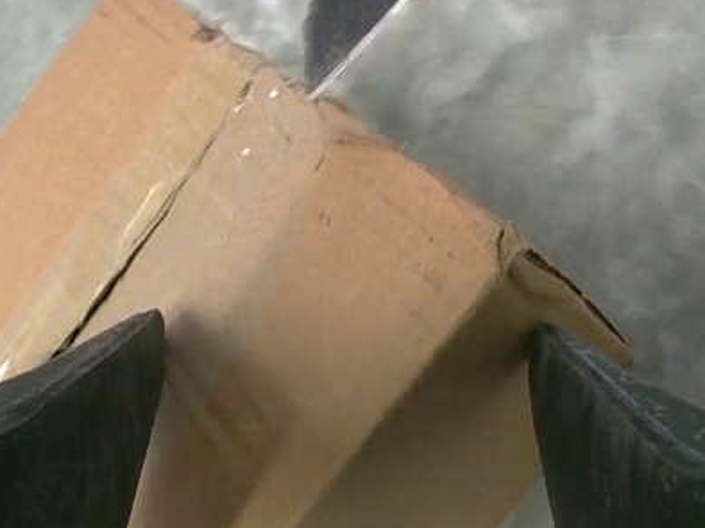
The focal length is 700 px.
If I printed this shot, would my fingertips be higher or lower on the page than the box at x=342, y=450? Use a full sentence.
In the shot, the fingertips appear higher than the box at x=342, y=450.

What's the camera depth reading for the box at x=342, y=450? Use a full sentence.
From the viewpoint of this photo, the box is 12.2 cm away.

